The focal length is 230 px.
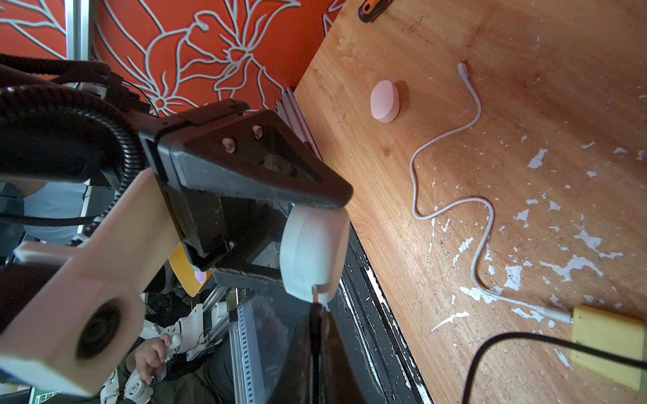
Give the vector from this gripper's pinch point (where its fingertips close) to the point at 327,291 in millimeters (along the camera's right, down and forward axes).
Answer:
(5, -9, 13)

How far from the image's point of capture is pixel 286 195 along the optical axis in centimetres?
10.1

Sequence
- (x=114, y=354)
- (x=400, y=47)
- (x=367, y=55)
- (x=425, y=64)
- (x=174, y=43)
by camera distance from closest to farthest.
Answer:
1. (x=114, y=354)
2. (x=425, y=64)
3. (x=400, y=47)
4. (x=367, y=55)
5. (x=174, y=43)

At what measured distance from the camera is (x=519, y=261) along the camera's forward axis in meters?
0.224

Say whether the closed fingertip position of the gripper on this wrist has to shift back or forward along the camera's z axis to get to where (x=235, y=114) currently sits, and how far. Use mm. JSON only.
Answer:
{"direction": "forward", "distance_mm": 37}

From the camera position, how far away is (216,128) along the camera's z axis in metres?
0.112

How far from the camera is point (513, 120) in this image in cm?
24.3

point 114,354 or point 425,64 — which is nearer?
point 114,354

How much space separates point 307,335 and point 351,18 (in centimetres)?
55.9

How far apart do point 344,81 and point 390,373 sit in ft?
1.544

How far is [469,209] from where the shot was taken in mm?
261

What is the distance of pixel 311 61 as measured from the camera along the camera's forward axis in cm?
56.7

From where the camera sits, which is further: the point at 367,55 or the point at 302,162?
the point at 367,55

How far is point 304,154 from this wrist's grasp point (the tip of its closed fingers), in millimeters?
78

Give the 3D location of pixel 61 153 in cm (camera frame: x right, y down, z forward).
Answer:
(-15.1, -2.4, 13.4)

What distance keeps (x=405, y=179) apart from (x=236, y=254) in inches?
10.32

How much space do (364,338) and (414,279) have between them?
0.122 metres

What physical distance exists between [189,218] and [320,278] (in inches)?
3.09

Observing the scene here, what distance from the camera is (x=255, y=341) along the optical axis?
1.914 ft

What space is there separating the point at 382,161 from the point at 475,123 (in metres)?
0.129

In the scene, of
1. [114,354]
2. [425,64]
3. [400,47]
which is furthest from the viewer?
[400,47]

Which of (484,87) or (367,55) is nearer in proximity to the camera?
(484,87)

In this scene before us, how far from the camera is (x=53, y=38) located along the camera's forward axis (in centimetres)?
42.5

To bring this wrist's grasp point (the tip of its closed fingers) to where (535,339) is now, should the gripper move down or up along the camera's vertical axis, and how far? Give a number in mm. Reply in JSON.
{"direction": "down", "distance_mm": 72}

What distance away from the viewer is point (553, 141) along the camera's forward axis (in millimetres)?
217

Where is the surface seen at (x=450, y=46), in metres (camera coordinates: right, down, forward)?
(0.181, -0.189, 0.306)

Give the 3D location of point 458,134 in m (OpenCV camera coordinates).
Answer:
(0.177, -0.073, 0.283)
